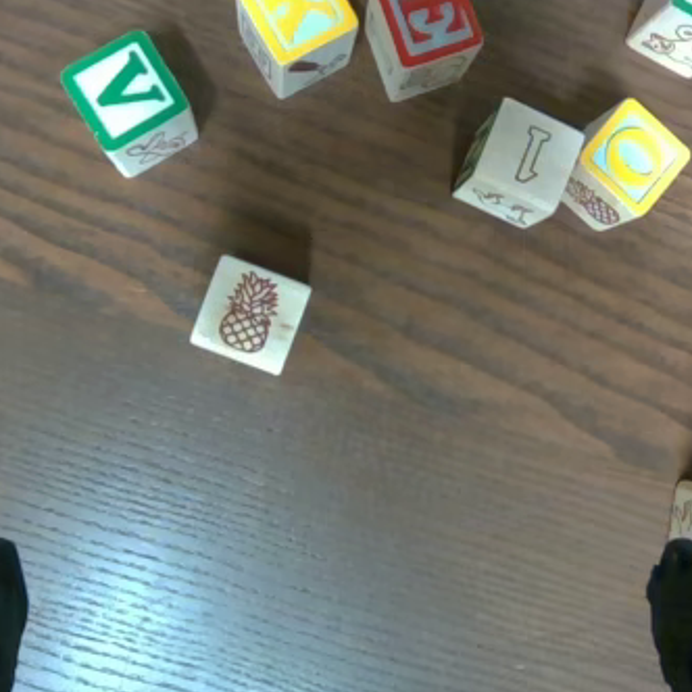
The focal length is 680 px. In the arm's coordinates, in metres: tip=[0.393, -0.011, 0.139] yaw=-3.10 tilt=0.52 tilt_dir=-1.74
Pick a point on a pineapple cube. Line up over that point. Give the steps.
Pineapple cube: at (255, 301)
Spot straight below the gripper: (281, 455)
Gap right in the picture ≈ -0.010 m
Gap up in the picture ≈ 0.051 m
Picture right, in the arm's axes = (cos(yaw), sin(yaw)) = (cos(-3.10), sin(-3.10)) = (-0.999, -0.042)
Picture up, in the arm's axes = (-sin(yaw), cos(yaw)) = (0.042, -0.999)
Move = gap right × picture right + gap up × picture up = -0.010 × (-0.999, -0.042) + 0.051 × (0.042, -0.999) = (0.012, -0.051) m
Target = tip + move = (0.393, -0.011) + (0.012, -0.051) = (0.405, -0.062) m
Length of the move = √(0.012² + (-0.051)²) = 0.052 m
Lined up to begin with (within 0.02 m)? 0.052 ≥ 0.02, so no
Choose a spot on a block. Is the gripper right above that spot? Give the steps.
Block: at (121, 86)
Spot straight below the gripper: (281, 455)
Gap right in the picture ≈ -0.051 m
Gap up in the picture ≈ 0.117 m
Picture right, in the arm's axes = (cos(yaw), sin(yaw)) = (cos(-3.10), sin(-3.10)) = (-0.999, -0.042)
Picture up, in the arm's axes = (-sin(yaw), cos(yaw)) = (0.042, -0.999)
Move = gap right × picture right + gap up × picture up = -0.051 × (-0.999, -0.042) + 0.117 × (0.042, -0.999) = (0.056, -0.115) m
Target = tip + move = (0.393, -0.011) + (0.056, -0.115) = (0.449, -0.126) m
Length of the move = √(0.056² + (-0.115)²) = 0.128 m
Lined up (within 0.02 m)? 0.128 ≥ 0.02, so no
